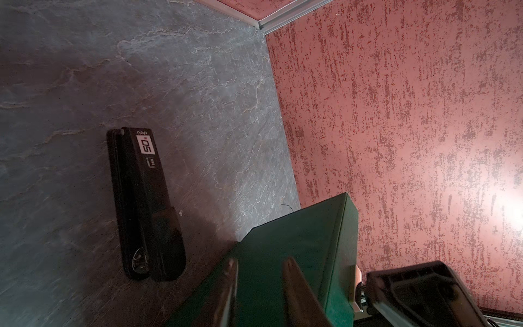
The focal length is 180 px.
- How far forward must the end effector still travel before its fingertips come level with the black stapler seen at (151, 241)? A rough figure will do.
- About 6 cm, forward only.
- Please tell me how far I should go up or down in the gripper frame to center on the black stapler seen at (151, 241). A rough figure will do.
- Go 5 cm down.
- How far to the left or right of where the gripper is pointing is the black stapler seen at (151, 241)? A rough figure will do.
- About 10 cm left.
